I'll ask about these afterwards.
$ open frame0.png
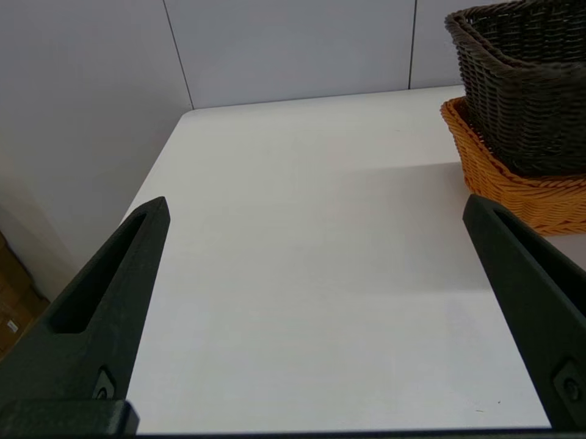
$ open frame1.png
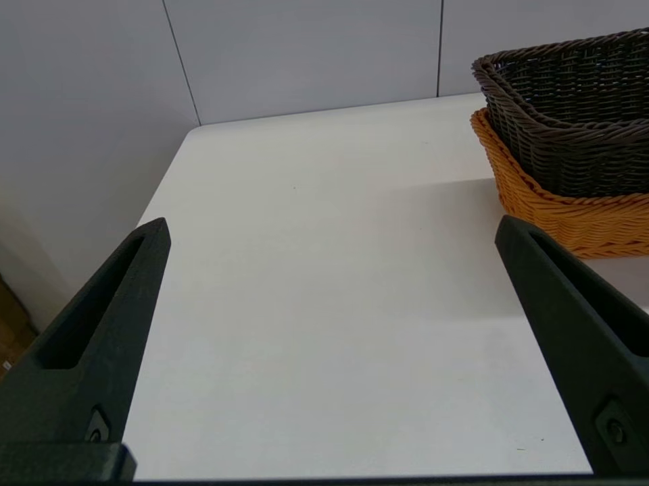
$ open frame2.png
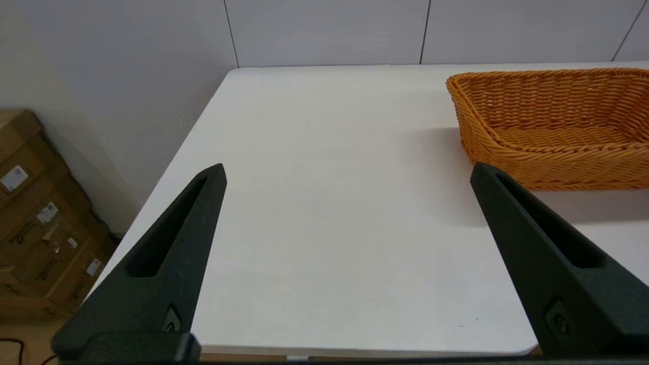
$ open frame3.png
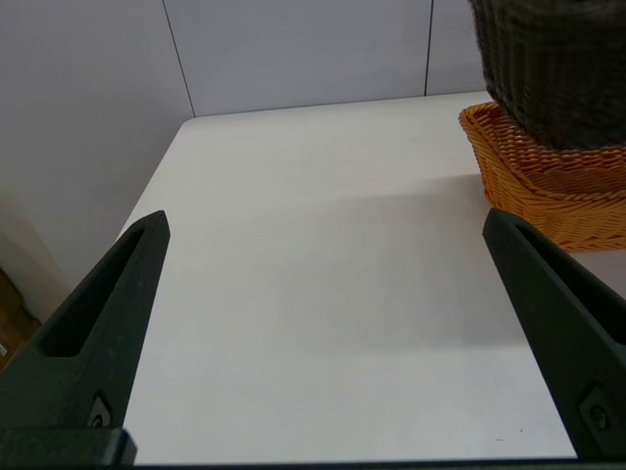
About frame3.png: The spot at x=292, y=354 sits 0.341 metres from the camera.
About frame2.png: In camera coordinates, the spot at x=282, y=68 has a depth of 0.689 metres.
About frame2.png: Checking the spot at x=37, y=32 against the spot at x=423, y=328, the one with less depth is the spot at x=423, y=328.
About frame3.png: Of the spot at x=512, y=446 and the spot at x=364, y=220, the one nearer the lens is the spot at x=512, y=446.
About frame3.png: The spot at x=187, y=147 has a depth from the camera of 0.626 metres.
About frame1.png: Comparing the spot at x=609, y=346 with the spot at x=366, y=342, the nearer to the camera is the spot at x=609, y=346.
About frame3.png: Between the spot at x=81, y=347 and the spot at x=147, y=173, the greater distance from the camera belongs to the spot at x=147, y=173.
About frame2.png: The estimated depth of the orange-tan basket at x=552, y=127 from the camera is 0.491 metres.
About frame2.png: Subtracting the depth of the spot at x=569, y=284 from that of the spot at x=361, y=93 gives 0.529 metres.
